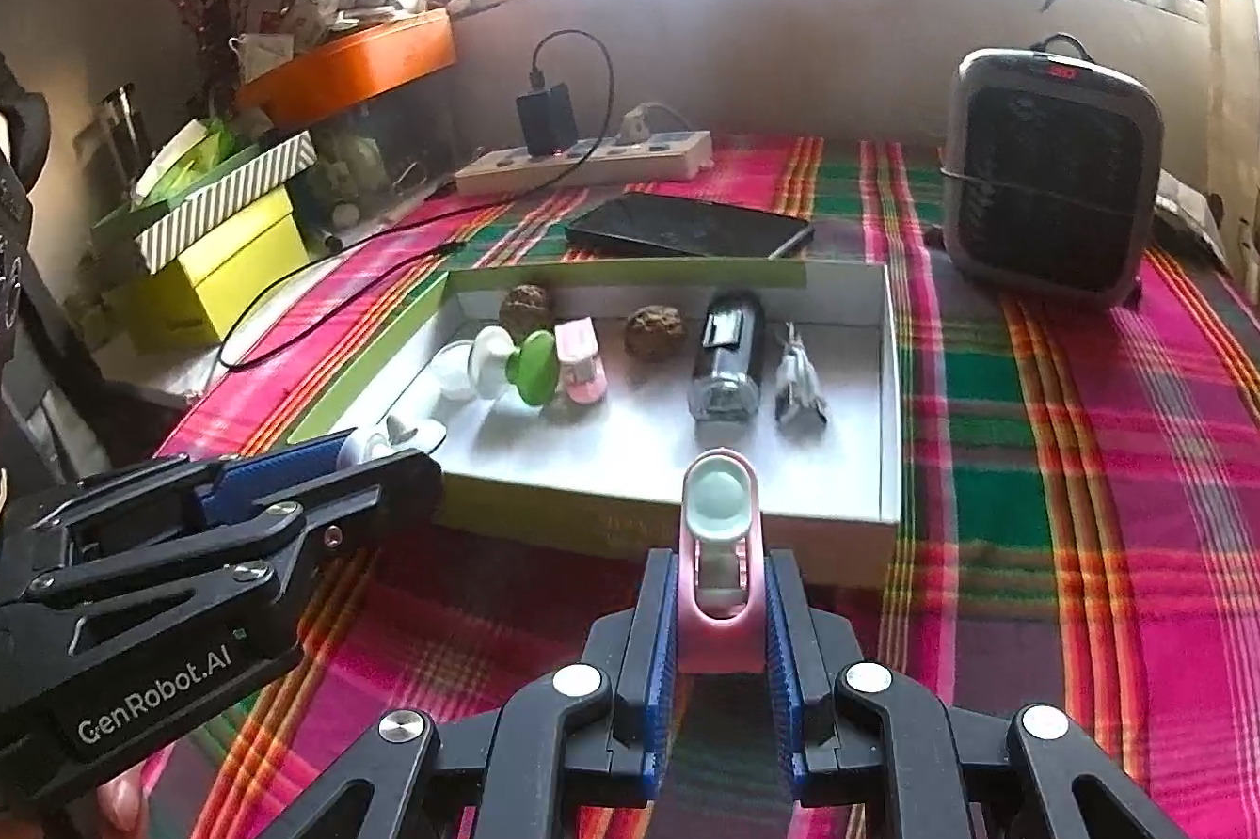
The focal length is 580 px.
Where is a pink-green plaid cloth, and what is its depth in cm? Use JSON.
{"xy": [1143, 536], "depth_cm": 16.7}
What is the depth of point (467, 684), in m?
0.160
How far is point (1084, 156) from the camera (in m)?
0.216
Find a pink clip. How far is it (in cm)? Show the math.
Location: (720, 557)
Edges: (678, 561), (763, 561)
Size in the image = 763 - 678 = 85 px
True size ≈ 1.7 cm
Depth = focal length × true size / size in the image = 580 × 1.7 / 85 = 11.6 cm
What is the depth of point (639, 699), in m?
0.074
